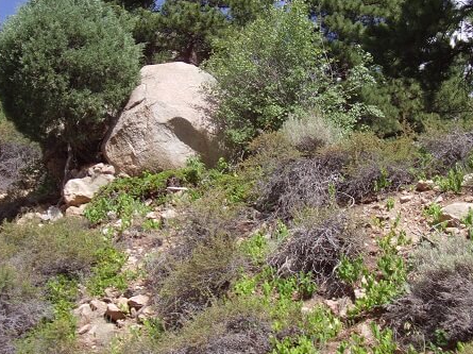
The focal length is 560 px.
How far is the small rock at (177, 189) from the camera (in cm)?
764.5
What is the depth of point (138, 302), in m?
5.250
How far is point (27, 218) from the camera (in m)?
7.891
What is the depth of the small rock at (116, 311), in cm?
516.8
